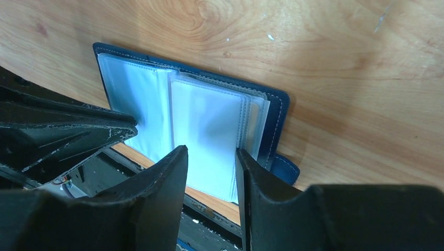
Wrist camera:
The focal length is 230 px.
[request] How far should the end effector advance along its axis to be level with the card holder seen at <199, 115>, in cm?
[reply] 2.2
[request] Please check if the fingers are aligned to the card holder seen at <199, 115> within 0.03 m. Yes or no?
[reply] yes
